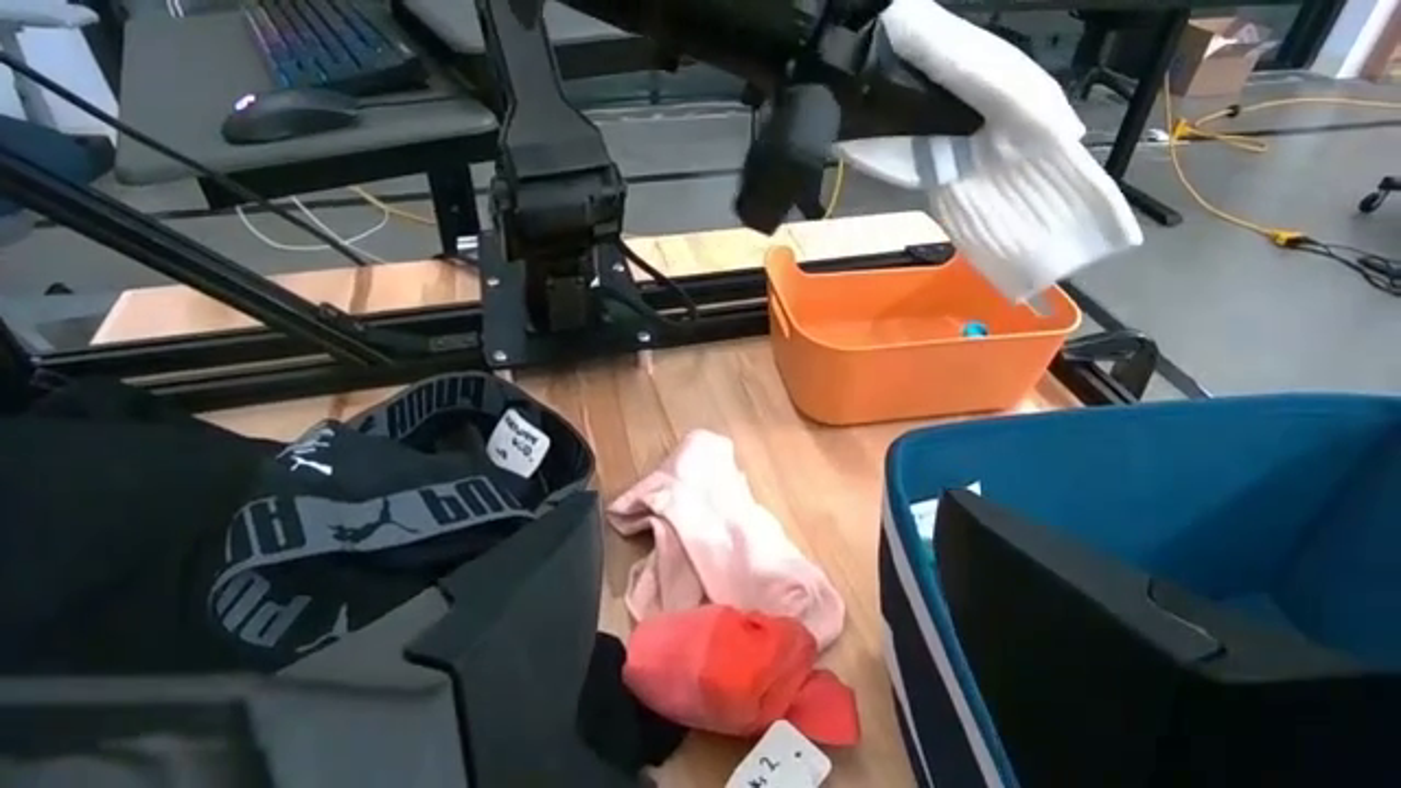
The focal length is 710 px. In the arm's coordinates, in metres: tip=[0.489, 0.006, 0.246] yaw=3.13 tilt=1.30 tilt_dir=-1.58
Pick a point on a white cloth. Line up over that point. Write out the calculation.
White cloth: pixel (1029, 206)
Spot straight below the gripper: below the picture
Offset right in the picture ≈ 0.138 m
Offset up in the picture ≈ 0.246 m
Picture right, in the arm's axes = (cos(yaw), sin(yaw)) = (cos(3.13), sin(3.13)) = (-1.000, 0.012)
Picture up, in the arm's axes = (-sin(yaw), cos(yaw)) = (-0.012, -1.000)
Move = offset right × picture right + offset up × picture up = 0.138 × (-1.000, 0.012) + 0.246 × (-0.012, -1.000) = (-0.141, -0.244) m
Target = tip + move = (0.489, 0.006) + (-0.141, -0.244) = (0.348, -0.238) m
Length of the move = √((-0.141)² + (-0.244)²) = 0.282 m
Lined up already (within 0.02 m)? 0.282 ≥ 0.02, so no
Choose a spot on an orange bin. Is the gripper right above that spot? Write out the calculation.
Orange bin: pixel (878, 360)
Spot straight below the gripper: below the picture
Offset right in the picture ≈ 0.095 m
Offset up in the picture ≈ 0.313 m
Picture right, in the arm's axes = (cos(yaw), sin(yaw)) = (cos(3.13), sin(3.13)) = (-1.000, 0.012)
Picture up, in the arm's axes = (-sin(yaw), cos(yaw)) = (-0.012, -1.000)
Move = offset right × picture right + offset up × picture up = 0.095 × (-1.000, 0.012) + 0.313 × (-0.012, -1.000) = (-0.099, -0.312) m
Target = tip + move = (0.489, 0.006) + (-0.099, -0.312) = (0.390, -0.306) m
Length of the move = √((-0.099)² + (-0.312)²) = 0.327 m
Lined up (within 0.02 m)? 0.327 ≥ 0.02, so no
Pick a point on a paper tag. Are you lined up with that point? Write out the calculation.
Paper tag: pixel (517, 445)
Spot straight below the gripper: below the picture
Offset right in the picture ≈ -0.138 m
Offset up in the picture ≈ 0.267 m
Picture right, in the arm's axes = (cos(yaw), sin(yaw)) = (cos(3.13), sin(3.13)) = (-1.000, 0.012)
Picture up, in the arm's axes = (-sin(yaw), cos(yaw)) = (-0.012, -1.000)
Move = offset right × picture right + offset up × picture up = -0.138 × (-1.000, 0.012) + 0.267 × (-0.012, -1.000) = (0.135, -0.269) m
Target = tip + move = (0.489, 0.006) + (0.135, -0.269) = (0.624, -0.263) m
Length of the move = √(0.135² + (-0.269)²) = 0.301 m
Lined up (within 0.02 m)? 0.301 ≥ 0.02, so no
